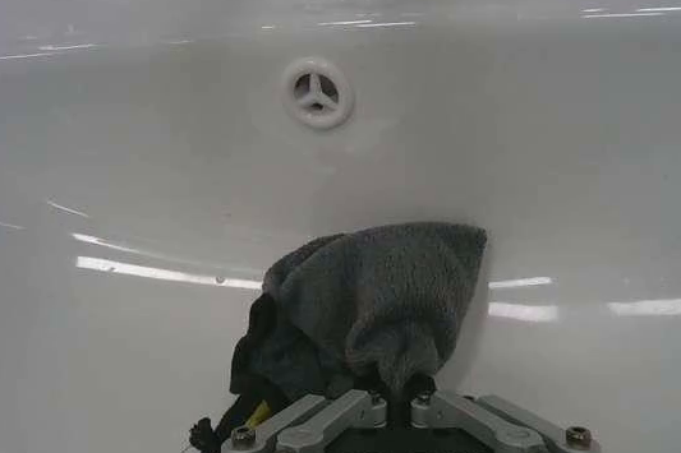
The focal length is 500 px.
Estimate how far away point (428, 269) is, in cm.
18.4
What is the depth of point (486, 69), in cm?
16.5
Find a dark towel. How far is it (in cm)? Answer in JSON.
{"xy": [392, 320], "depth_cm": 17.6}
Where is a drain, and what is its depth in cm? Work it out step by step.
Position in the image: (318, 97)
Edge pixels: (289, 66), (343, 120)
Span in the image = √((343 − 289)² + (120 − 66)²) = 76 px
Physical span ≈ 2.8 cm
Distance = focal length × physical span / span in the image = 500 × 2.8 / 76 = 18.4 cm
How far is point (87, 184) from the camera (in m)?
0.237
